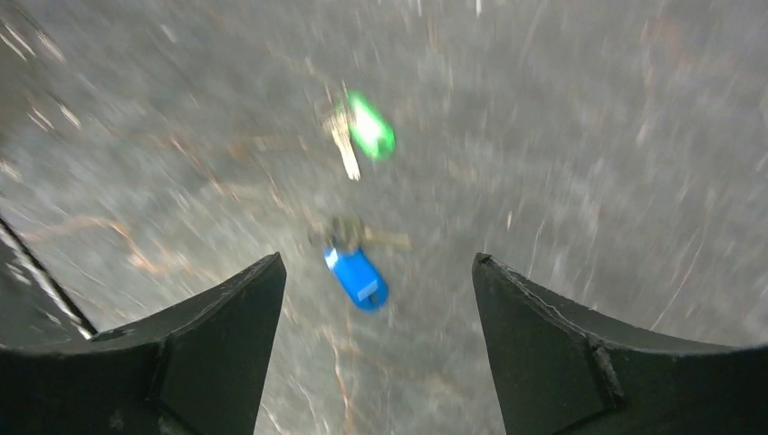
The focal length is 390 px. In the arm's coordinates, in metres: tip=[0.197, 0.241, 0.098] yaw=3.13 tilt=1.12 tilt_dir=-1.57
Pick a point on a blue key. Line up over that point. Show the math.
Blue key: pixel (350, 266)
Spot straight below the gripper: (381, 280)
Offset right in the picture ≈ -0.019 m
Offset up in the picture ≈ 0.008 m
Picture right, in the arm's axes = (cos(yaw), sin(yaw)) = (cos(3.13), sin(3.13)) = (-1.000, 0.012)
Picture up, in the arm's axes = (-sin(yaw), cos(yaw)) = (-0.012, -1.000)
Move = offset right × picture right + offset up × picture up = -0.019 × (-1.000, 0.012) + 0.008 × (-0.012, -1.000) = (0.019, -0.008) m
New position = tip + move = (0.197, 0.241) + (0.019, -0.008) = (0.216, 0.233) m
Length of the move = √(0.019² + (-0.008)²) = 0.021 m
Lined up before the move (within 0.02 m)? 0.021 ≥ 0.02, so no
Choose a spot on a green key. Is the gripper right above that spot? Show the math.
Green key: pixel (371, 131)
Spot straight below the gripper: (381, 280)
Offset right in the picture ≈ -0.007 m
Offset up in the picture ≈ 0.096 m
Picture right, in the arm's axes = (cos(yaw), sin(yaw)) = (cos(3.13), sin(3.13)) = (-1.000, 0.012)
Picture up, in the arm's axes = (-sin(yaw), cos(yaw)) = (-0.012, -1.000)
Move = offset right × picture right + offset up × picture up = -0.007 × (-1.000, 0.012) + 0.096 × (-0.012, -1.000) = (0.006, -0.096) m
New position = tip + move = (0.197, 0.241) + (0.006, -0.096) = (0.203, 0.145) m
Length of the move = √(0.006² + (-0.096)²) = 0.096 m
Lined up (within 0.02 m)? 0.096 ≥ 0.02, so no
